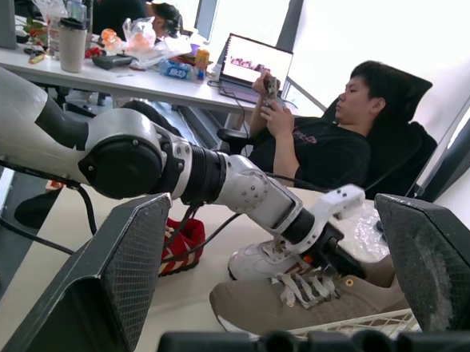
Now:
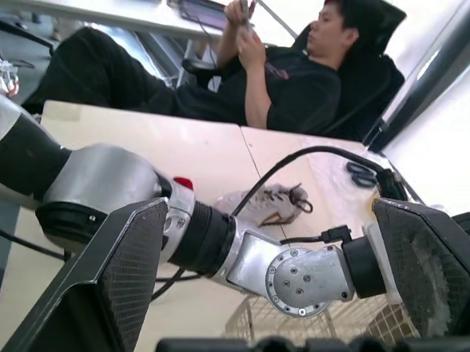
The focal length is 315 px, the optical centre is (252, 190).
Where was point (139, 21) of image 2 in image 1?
[180, 96]
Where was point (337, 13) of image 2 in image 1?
[363, 85]
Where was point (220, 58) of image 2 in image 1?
[252, 128]
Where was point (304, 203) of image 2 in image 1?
hidden
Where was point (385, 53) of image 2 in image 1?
[414, 119]
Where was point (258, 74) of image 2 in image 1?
[287, 140]
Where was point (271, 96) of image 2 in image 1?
[299, 160]
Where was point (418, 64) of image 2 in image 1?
[449, 128]
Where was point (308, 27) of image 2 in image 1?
[336, 99]
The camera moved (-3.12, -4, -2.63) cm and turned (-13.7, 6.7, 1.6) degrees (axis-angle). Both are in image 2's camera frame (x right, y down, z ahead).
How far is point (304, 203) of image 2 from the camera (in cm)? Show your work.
Match in image 1: hidden, so can't triangulate
Depth ≈ 53.7 cm
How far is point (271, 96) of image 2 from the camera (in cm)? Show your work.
Match in image 1: (299, 160)
Lens distortion: small
Corrected for the turn = (299, 160) rotated by (13.7, -6.7, -1.6) degrees = (261, 80)
Parallax in y = 80 − 96 = -16 px
Pixels from centre = 80 − 190 = -110 px
Depth = (focal length × move down − pixels from centre × move ahead) ÷ parallax = (315 × (-4) − (-110) × (-2.63)) ÷ (-16) = (-1260 − 289.3) ÷ (-16) = -1549.3 ÷ (-16) = 96.8 cm
